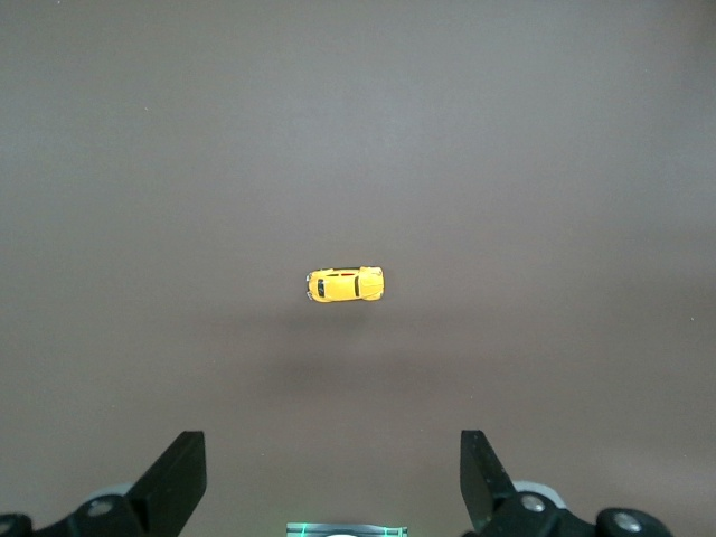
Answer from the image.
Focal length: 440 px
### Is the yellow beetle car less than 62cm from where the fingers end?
yes

